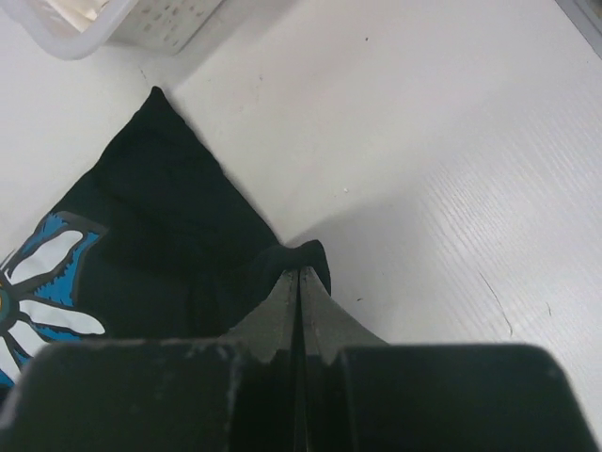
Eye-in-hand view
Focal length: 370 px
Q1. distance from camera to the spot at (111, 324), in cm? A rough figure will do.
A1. Roughly 29 centimeters from the viewpoint.

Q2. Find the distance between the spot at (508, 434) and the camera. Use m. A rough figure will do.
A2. Close to 0.03 meters.

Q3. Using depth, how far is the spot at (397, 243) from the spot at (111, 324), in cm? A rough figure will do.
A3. Approximately 23 centimeters.

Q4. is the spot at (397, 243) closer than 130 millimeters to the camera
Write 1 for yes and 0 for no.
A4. 0

